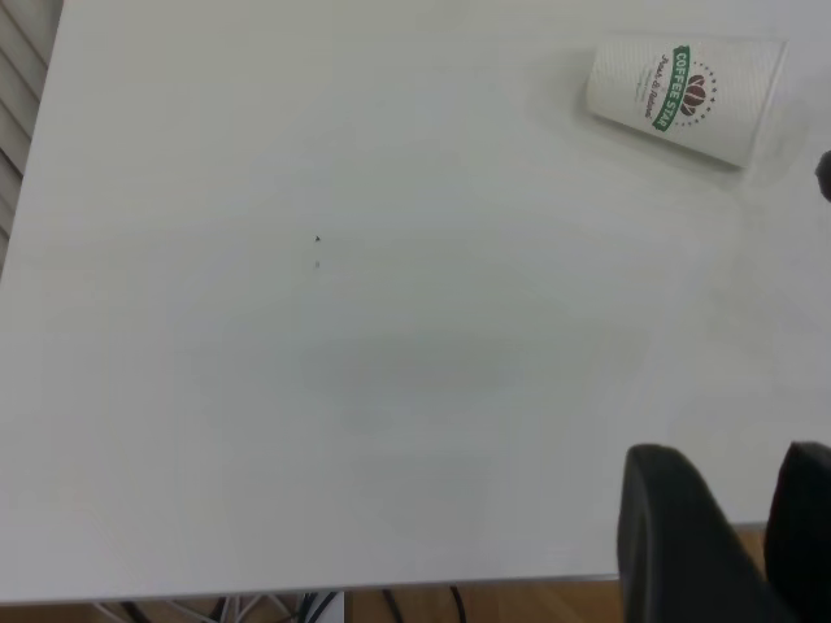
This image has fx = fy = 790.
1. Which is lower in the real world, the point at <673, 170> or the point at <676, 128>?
point at <673, 170>
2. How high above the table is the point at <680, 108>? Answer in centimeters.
4.3
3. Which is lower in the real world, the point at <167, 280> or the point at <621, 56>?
point at <167, 280>
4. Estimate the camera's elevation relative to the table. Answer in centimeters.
46.8
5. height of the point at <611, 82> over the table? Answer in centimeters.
2.2
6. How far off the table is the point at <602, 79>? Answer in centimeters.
2.2
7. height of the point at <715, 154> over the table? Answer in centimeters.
2.0
